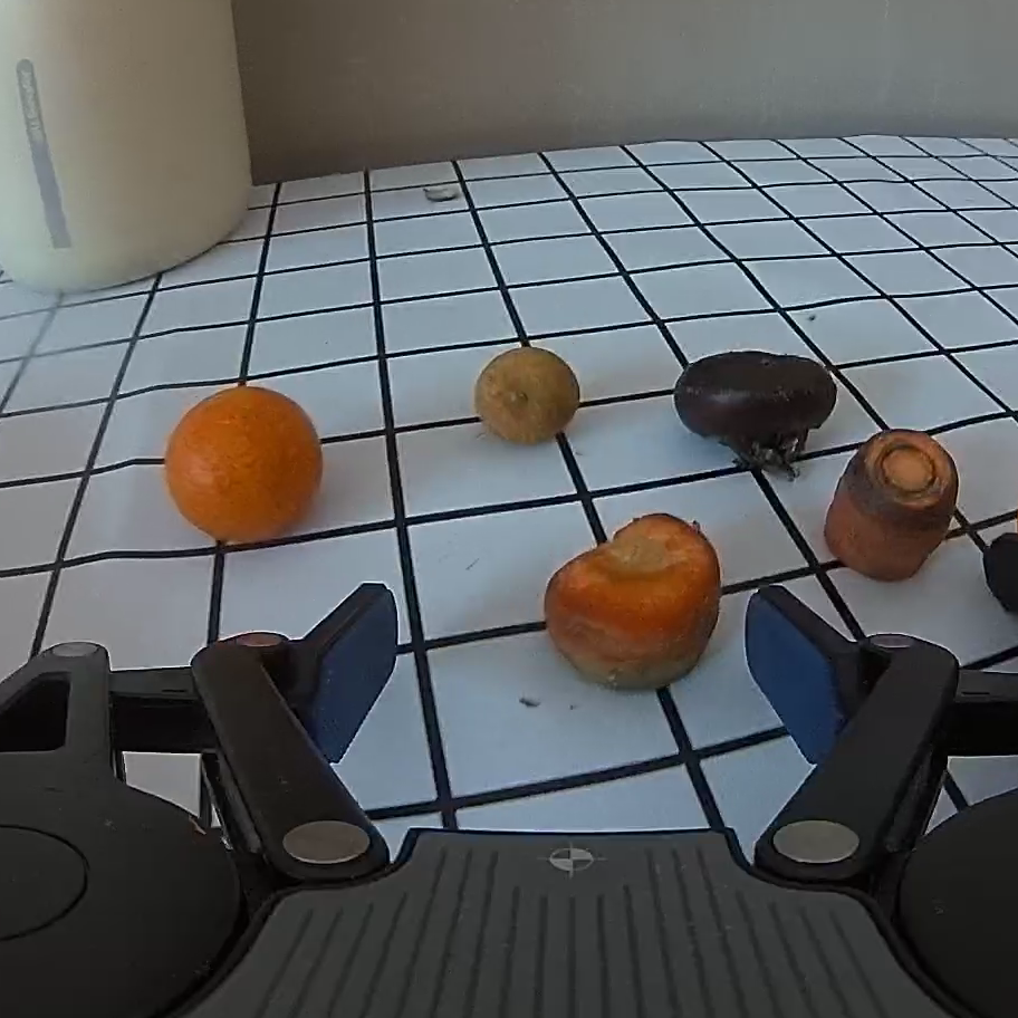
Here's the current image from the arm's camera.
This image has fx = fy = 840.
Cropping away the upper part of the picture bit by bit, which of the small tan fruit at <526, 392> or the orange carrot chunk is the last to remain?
the orange carrot chunk
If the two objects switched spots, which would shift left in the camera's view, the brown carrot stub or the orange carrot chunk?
the brown carrot stub
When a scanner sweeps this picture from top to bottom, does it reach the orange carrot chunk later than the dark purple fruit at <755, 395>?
yes
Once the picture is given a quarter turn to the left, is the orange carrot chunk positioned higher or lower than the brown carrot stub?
lower
